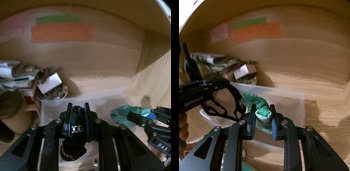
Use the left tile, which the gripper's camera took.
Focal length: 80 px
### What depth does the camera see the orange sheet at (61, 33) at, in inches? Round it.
Approximately 8 inches

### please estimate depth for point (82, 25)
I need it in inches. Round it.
Approximately 8 inches

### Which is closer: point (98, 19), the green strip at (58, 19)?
The green strip at (58, 19)

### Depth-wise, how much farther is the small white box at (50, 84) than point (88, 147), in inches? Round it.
Approximately 2 inches

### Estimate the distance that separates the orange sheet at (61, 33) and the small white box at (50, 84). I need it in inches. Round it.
Approximately 7 inches

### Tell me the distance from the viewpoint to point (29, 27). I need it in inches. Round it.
Approximately 6 inches

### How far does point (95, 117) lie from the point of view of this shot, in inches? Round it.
Approximately 4 inches

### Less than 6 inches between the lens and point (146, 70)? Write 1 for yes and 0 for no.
0

